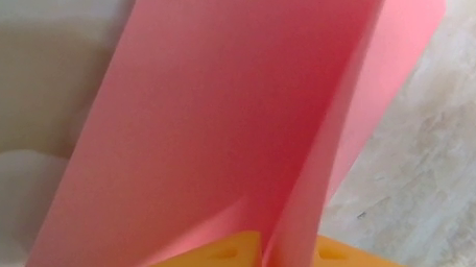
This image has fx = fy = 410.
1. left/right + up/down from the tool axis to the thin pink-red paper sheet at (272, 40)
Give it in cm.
left: 0.2, up: 4.2
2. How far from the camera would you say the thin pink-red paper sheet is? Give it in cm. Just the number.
9.8
